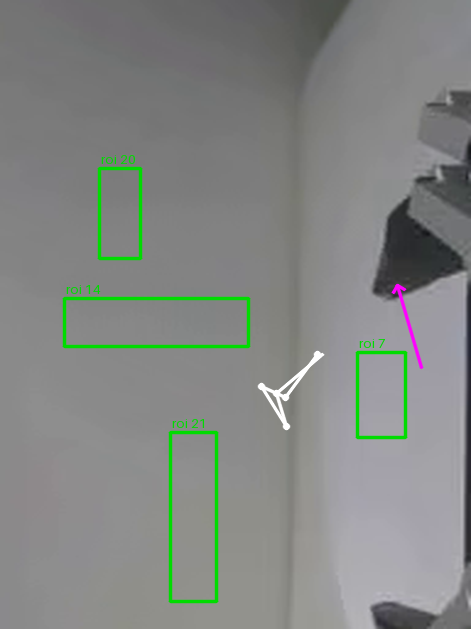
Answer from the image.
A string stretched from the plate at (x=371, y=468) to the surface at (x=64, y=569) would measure 11.6 in.
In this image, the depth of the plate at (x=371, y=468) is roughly 17.9 in.
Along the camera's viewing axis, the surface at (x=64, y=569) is 24.5 in out.
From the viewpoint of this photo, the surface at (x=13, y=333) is 25.5 in away.
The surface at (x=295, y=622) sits 25.0 in from the camera.
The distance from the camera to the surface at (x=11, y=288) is 25.8 in.
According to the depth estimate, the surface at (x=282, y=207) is 28.6 in from the camera.
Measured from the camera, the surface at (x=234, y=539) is 26.0 in away.
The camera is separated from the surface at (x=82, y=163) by 27.1 in.
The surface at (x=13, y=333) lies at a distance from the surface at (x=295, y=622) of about 12.9 in.
